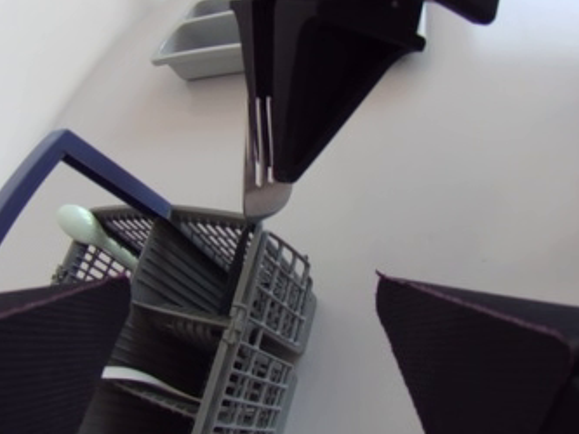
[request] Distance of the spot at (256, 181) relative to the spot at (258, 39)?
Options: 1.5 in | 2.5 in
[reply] 2.5 in
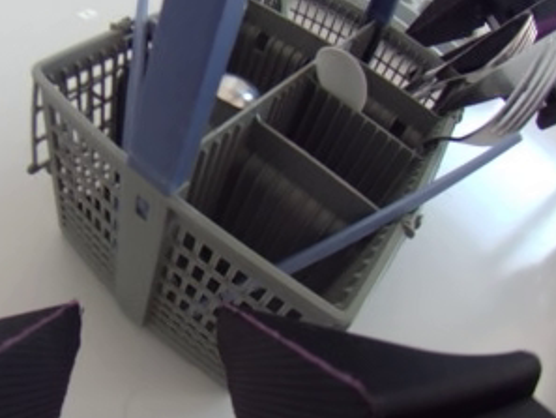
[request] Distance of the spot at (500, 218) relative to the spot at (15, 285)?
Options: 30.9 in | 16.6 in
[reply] 16.6 in
